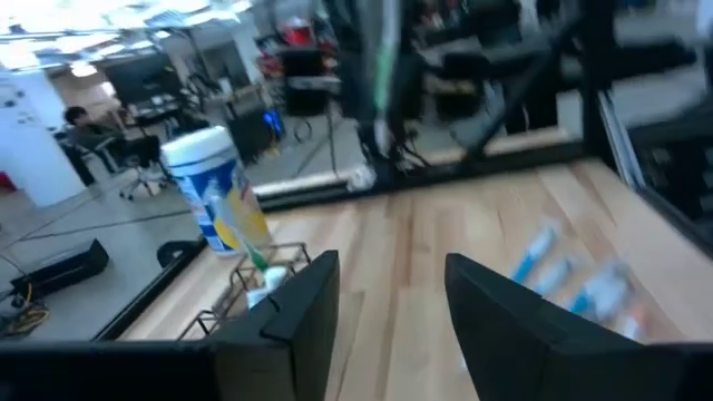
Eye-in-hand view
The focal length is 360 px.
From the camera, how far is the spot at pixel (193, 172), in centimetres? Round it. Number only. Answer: 58
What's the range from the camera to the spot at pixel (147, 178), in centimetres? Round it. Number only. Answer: 420
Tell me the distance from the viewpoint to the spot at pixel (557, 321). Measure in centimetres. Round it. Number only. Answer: 7
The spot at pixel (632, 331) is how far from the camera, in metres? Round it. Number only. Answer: 0.34
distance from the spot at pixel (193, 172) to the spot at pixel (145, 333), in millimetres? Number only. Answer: 251
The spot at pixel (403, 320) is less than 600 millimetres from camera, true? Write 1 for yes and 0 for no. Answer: 1
